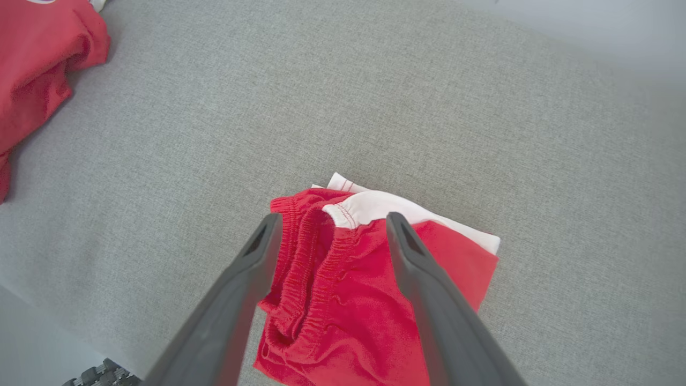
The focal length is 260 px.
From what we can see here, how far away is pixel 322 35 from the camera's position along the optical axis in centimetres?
25.0

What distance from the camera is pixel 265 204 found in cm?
22.2

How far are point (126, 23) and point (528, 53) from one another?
413mm

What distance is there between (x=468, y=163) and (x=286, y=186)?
15.6 centimetres

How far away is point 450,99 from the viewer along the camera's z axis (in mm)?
235

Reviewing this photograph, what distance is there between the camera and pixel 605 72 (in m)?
0.247

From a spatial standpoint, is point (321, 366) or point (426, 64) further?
point (426, 64)

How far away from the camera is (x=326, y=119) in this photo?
23.1cm

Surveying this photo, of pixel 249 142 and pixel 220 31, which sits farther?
pixel 220 31

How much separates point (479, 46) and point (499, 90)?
5.0 cm

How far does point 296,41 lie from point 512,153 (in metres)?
0.222

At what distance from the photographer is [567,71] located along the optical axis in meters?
0.245

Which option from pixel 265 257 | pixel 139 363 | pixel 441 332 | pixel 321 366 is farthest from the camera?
pixel 139 363

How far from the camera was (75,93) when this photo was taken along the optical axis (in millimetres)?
252

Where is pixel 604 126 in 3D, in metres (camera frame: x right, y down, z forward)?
(0.243, -0.060, 0.232)

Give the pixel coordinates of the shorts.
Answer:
[343,299]

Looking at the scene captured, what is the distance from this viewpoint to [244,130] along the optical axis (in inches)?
9.14

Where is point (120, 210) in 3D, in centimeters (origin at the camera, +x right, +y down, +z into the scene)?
(-20.0, 1.7, 23.2)
